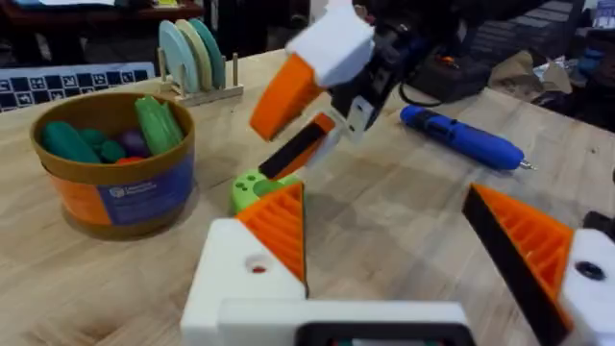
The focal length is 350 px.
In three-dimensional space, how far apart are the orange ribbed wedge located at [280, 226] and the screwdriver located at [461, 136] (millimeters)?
509 mm
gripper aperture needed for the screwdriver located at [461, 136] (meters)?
0.044 m
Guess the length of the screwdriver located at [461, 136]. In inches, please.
8.9 in
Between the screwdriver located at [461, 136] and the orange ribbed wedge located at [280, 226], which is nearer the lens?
the orange ribbed wedge
